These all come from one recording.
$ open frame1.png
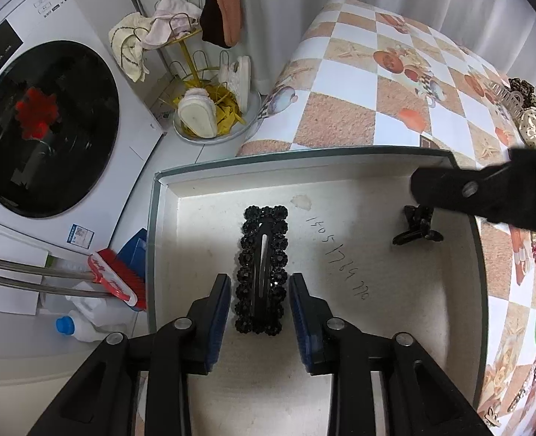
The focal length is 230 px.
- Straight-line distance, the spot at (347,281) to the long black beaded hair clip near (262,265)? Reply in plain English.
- They're about 5.5 cm apart.
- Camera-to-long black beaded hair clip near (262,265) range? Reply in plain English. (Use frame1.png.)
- Close to 13.5 cm.
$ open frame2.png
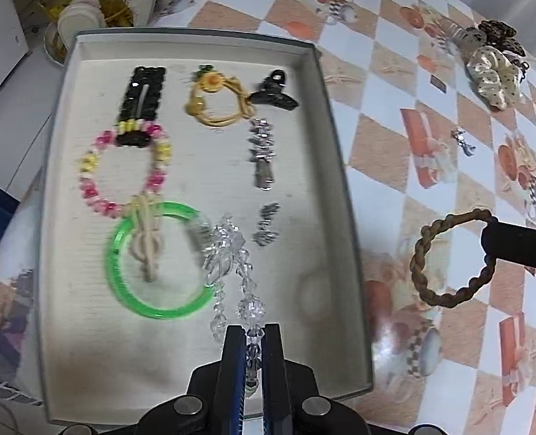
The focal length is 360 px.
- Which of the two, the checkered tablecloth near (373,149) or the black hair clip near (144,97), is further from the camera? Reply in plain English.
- The checkered tablecloth is the farther one.
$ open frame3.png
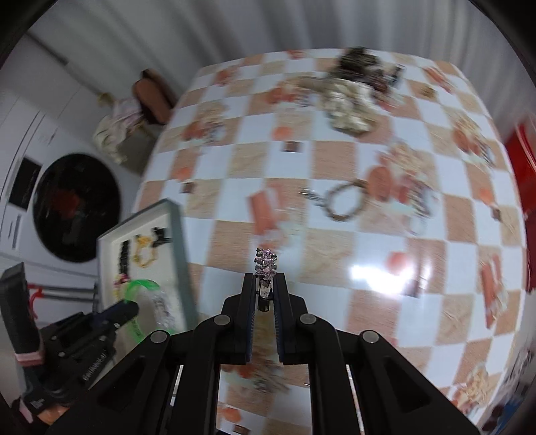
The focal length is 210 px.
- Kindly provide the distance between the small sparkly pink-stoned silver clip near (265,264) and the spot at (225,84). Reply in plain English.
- 44.8 cm or so.
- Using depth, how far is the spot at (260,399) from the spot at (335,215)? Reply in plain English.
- Estimated: 26.0 cm.
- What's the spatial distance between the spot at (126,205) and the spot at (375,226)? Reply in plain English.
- I get 110.9 cm.
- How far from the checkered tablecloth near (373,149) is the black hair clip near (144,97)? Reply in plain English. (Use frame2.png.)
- Somewhere around 20.8 cm.
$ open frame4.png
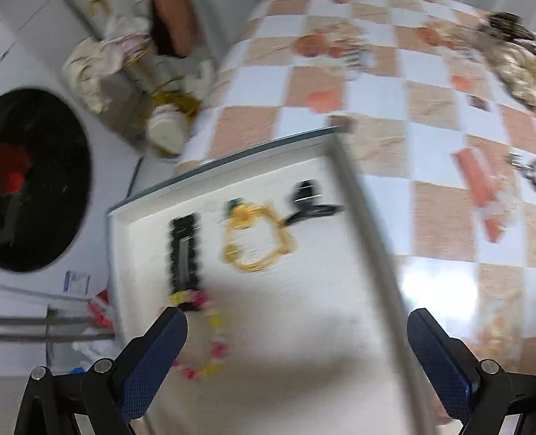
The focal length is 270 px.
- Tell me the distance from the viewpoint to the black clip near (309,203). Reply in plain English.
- Somewhere near 19.4 cm.
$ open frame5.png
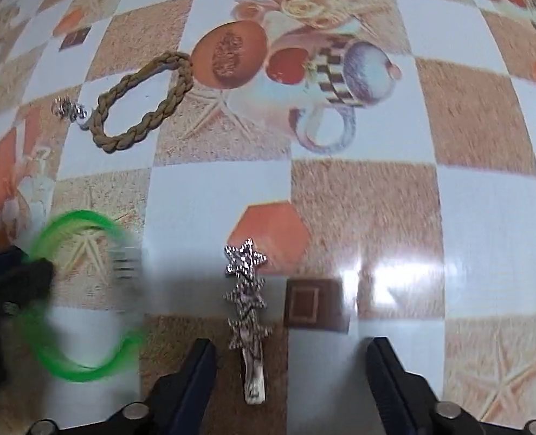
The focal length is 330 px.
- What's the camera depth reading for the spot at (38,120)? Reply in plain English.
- I'd estimate 17.4 cm.
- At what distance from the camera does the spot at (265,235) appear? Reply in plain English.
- 13.4 cm from the camera.
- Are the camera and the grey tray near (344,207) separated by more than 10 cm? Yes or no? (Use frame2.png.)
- Yes.
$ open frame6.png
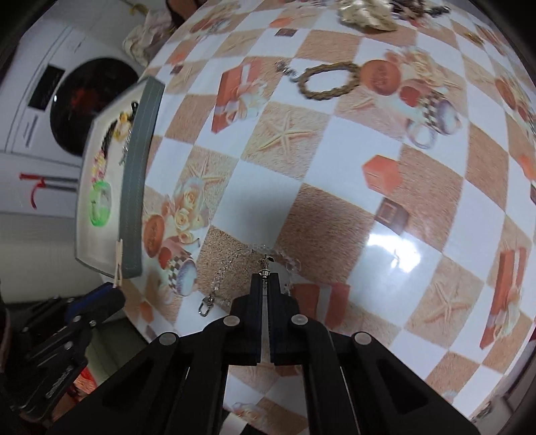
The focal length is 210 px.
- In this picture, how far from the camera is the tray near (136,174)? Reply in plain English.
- Approximately 22.0 cm.
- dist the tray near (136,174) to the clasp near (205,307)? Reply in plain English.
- Straight line: 18.2 cm.
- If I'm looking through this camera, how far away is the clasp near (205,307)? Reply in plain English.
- 18.9 cm, roughly.
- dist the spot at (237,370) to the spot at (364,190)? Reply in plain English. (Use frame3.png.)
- Just about 28.4 cm.
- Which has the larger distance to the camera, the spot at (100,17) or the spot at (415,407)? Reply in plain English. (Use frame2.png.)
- The spot at (100,17) is more distant.
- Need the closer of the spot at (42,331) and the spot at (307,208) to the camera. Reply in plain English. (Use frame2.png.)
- Going with the spot at (42,331).
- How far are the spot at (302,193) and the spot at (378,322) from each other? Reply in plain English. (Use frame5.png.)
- Straight line: 6.1 cm.
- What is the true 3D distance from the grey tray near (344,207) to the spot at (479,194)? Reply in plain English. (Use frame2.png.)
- That's roughly 20.5 cm.
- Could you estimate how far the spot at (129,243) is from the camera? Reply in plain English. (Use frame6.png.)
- 21.5 cm.
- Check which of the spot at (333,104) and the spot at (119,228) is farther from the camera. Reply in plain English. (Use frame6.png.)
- The spot at (119,228), I'd say.
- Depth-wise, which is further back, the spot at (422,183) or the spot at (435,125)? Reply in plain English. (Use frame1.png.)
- The spot at (435,125) is further.
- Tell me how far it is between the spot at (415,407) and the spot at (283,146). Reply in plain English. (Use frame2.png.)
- About 24.7 cm.
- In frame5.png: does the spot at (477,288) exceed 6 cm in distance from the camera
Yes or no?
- Yes.
